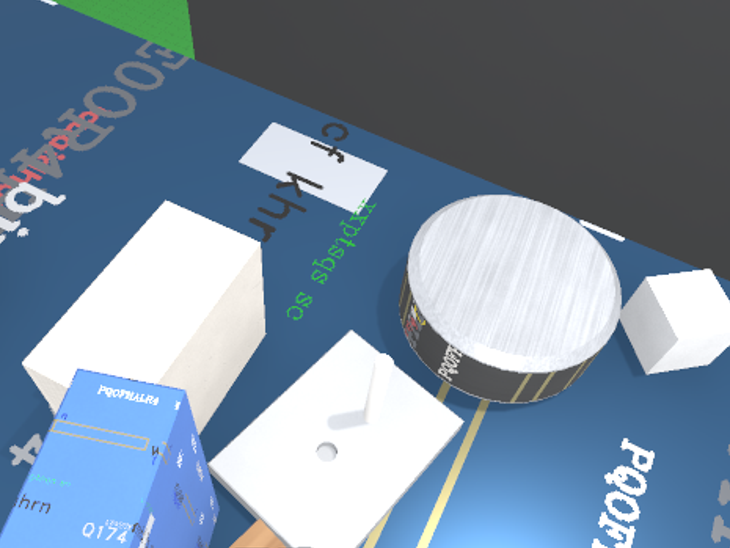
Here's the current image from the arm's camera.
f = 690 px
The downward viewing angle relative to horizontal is 55°.
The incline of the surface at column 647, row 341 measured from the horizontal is 90°.
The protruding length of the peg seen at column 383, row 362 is 4cm.
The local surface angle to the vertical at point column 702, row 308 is 90°.
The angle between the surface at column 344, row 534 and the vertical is 90°.
